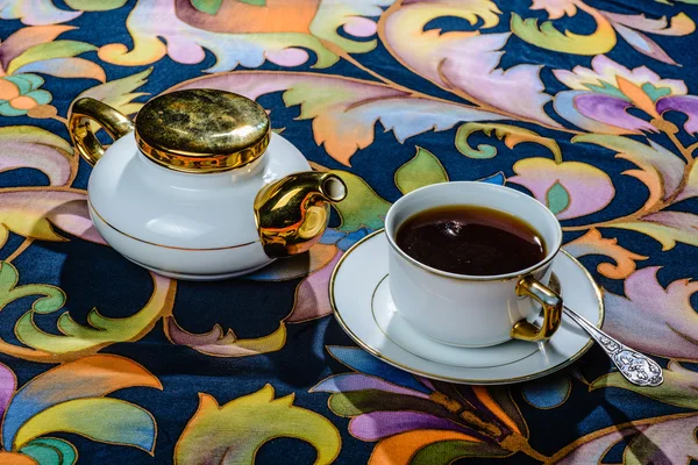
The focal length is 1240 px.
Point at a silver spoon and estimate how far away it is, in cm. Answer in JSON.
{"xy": [622, 355], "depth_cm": 65.6}
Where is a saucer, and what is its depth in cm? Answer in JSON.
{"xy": [450, 360], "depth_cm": 66.6}
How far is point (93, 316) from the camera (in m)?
0.71
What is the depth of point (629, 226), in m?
0.80
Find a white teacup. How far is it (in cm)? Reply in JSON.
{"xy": [476, 293], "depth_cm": 64.3}
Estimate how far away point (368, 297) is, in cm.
70.7
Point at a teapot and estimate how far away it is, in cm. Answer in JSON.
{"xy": [199, 184], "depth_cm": 70.4}
